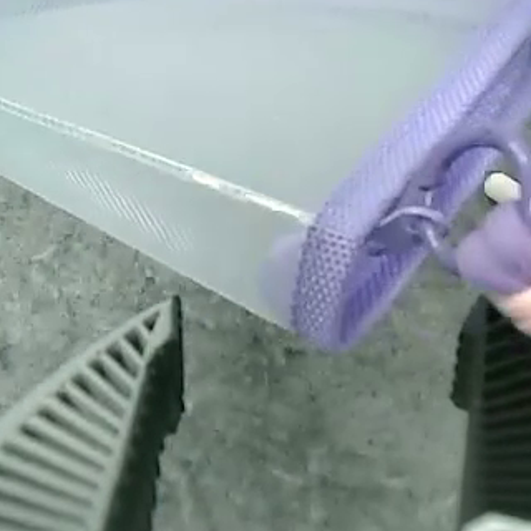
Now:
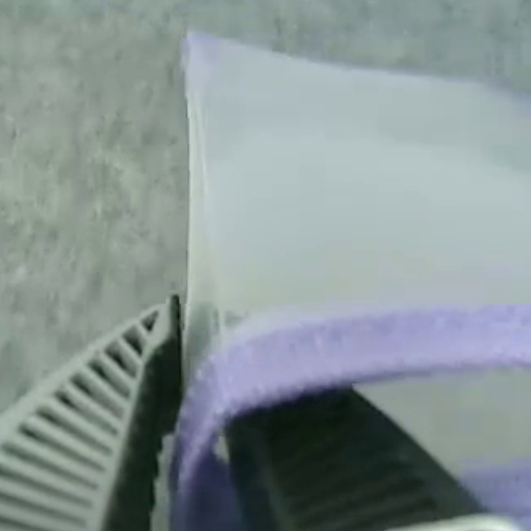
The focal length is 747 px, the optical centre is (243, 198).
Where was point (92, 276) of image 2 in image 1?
[63, 239]
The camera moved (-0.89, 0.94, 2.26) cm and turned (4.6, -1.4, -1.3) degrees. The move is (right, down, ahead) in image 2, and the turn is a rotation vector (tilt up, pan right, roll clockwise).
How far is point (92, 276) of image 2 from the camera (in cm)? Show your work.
Match in image 1: (63, 239)
Lens distortion: small
Corrected for the turn = (63, 239) rotated by (-4.6, 1.4, 1.3) degrees = (79, 295)
Disparity in y = 295 - 276 = 19 px
Pixels from centre = 295 - 198 = 97 px
Depth = (focal length · move down - pixels from centre · move ahead) / disparity = (747 · 0.94 - 97 · 2.26) / 19 = (702.18 - 219.22) / 19 = 482.96 / 19 = 25.4 cm
